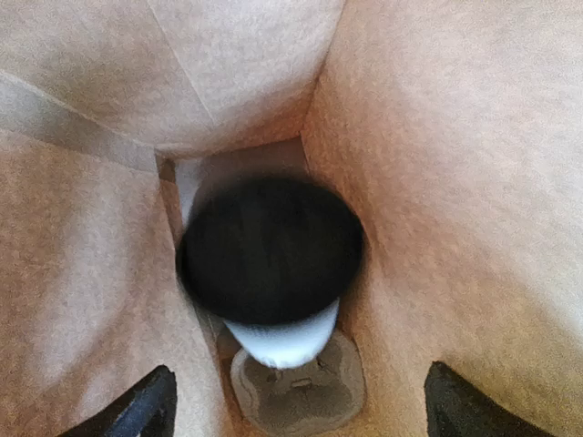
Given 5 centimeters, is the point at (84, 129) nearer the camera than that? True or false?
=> false
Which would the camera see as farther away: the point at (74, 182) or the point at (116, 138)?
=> the point at (116, 138)
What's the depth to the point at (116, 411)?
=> approximately 6 centimeters
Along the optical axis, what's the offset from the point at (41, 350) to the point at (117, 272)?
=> approximately 6 centimeters
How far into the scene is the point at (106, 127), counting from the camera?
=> approximately 15 centimeters
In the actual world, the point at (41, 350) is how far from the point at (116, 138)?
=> approximately 13 centimeters
